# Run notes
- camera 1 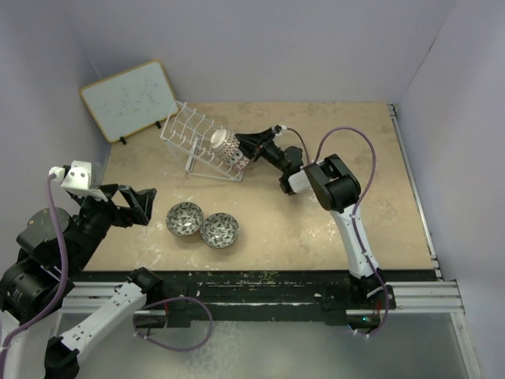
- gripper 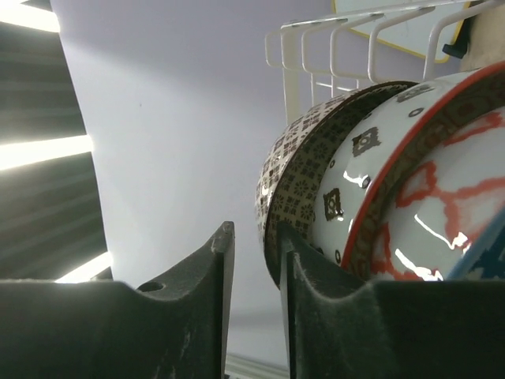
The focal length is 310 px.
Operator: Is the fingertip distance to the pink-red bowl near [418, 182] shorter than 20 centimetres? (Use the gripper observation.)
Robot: Yes
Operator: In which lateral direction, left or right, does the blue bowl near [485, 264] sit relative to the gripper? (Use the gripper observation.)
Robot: Right
